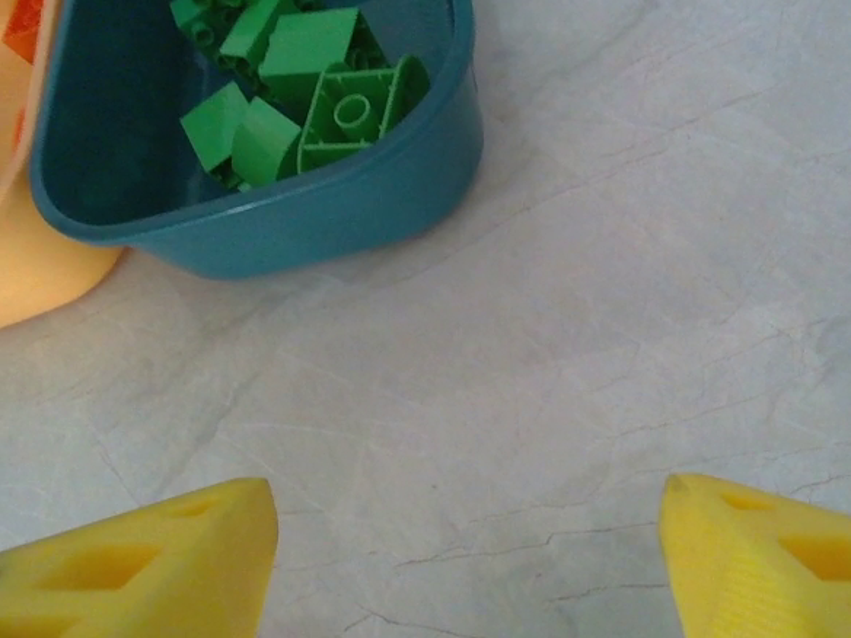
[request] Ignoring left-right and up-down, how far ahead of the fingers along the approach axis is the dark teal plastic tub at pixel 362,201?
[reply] 104 mm
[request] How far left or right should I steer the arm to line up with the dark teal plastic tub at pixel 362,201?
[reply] left 31 mm
